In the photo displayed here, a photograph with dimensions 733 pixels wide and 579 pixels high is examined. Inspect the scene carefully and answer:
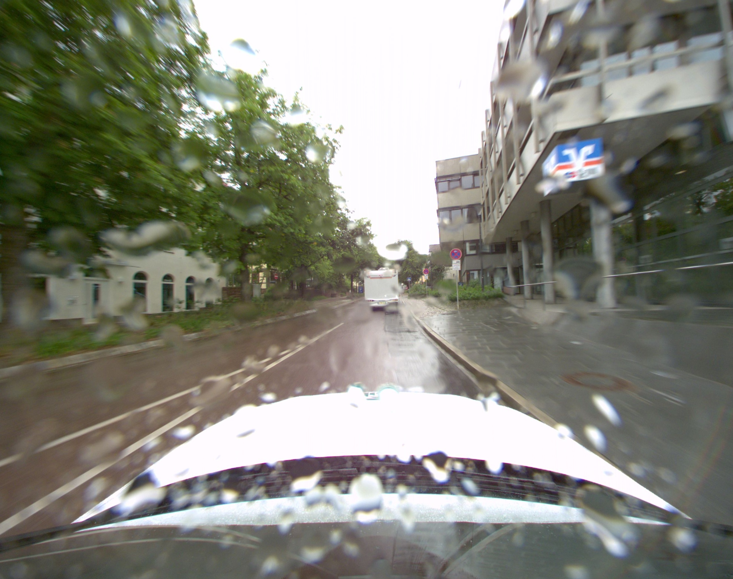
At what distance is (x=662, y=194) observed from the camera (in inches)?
339

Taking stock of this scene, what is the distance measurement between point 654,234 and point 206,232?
1856 cm

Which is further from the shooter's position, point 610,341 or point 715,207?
point 715,207

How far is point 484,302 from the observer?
1427 centimetres

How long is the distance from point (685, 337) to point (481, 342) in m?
3.23

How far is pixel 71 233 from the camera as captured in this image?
7.65 meters

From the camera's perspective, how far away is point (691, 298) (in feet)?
25.4

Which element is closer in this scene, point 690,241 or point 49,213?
point 49,213

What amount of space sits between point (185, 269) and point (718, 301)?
970 inches

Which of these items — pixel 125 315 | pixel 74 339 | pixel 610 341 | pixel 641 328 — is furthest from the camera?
pixel 125 315

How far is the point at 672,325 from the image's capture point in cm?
453

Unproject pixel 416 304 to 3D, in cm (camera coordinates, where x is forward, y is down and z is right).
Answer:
(2087, 124, 343)

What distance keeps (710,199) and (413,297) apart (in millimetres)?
24921

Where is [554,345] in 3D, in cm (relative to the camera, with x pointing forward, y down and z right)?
(575, 119, 383)

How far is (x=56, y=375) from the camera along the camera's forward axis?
6115mm

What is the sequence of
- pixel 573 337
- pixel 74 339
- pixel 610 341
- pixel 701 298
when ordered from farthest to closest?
pixel 701 298, pixel 74 339, pixel 573 337, pixel 610 341

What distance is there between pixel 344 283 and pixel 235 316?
44.3 metres

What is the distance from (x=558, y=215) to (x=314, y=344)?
16523mm

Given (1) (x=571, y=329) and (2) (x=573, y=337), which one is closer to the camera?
(2) (x=573, y=337)

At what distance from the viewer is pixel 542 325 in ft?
26.7

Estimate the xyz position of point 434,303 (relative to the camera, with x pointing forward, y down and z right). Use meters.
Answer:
(20.34, 1.12, 4.68)

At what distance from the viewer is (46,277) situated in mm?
8305

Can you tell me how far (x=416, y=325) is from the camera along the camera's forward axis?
10.3 meters
